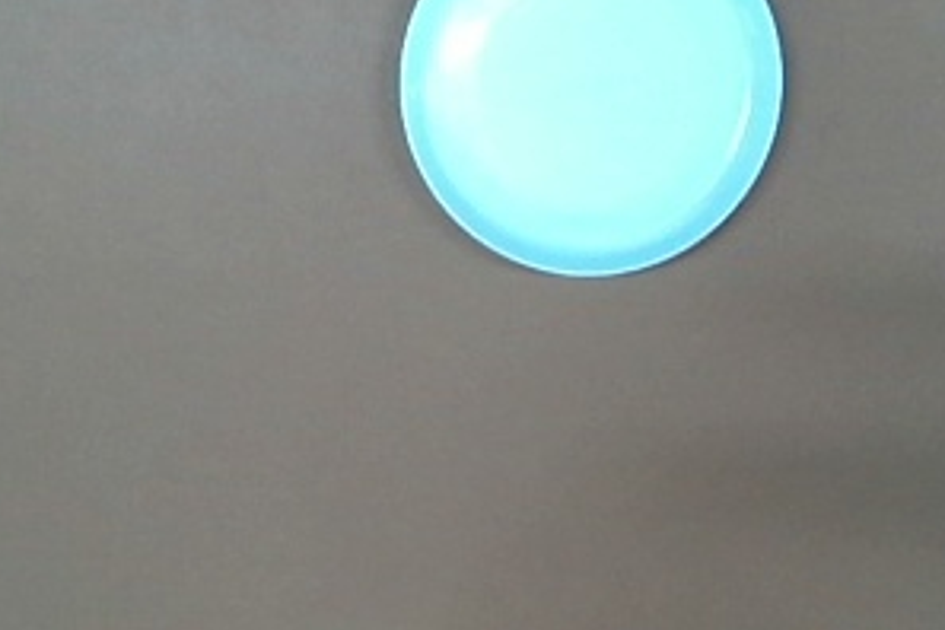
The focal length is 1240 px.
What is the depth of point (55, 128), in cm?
63.2
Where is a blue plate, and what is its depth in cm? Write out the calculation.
Pixel: (590, 49)
Edge pixels: (402, 82), (781, 82)
Span in pixels = 781 - 402 = 379 px
Real span: about 18.6 cm
Distance = focal length * real span / span in pixels = 1240 * 18.6 / 379 = 60.9 cm
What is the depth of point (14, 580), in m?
0.675
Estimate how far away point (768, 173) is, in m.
0.620
